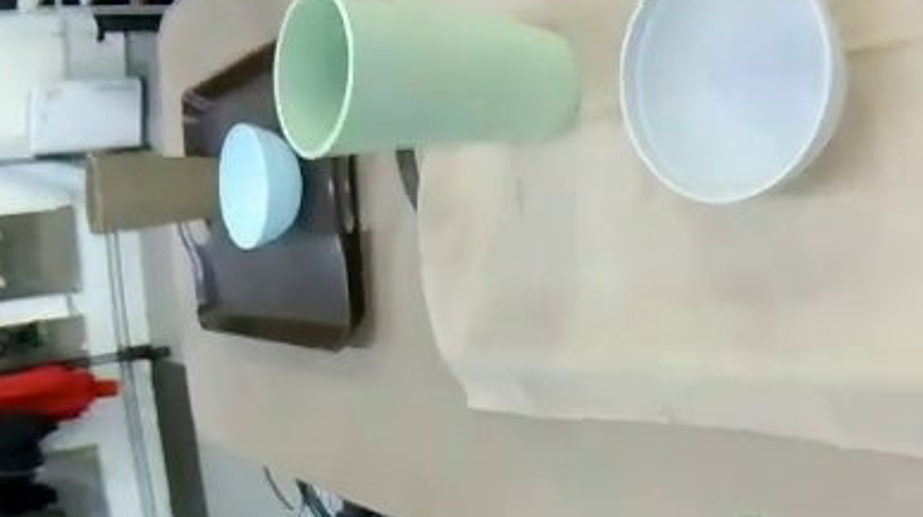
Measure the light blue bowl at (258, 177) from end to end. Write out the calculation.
Actual size ≈ 10.2 cm
Edge pixels: (261, 129), (261, 244)
Size in the image = 244 − 129 = 115 px
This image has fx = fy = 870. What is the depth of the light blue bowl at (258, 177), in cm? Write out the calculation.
Depth = focal length × actual size ÷ size in the image = 870 × 10.2 ÷ 115 = 77.2 cm
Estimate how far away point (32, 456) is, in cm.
366.9
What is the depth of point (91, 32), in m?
3.711
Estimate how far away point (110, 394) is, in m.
3.985
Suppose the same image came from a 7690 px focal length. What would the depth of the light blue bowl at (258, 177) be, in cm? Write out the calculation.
Depth = focal length × actual size ÷ size in the image = 7690 × 10.2 ÷ 115 = 682.1 cm
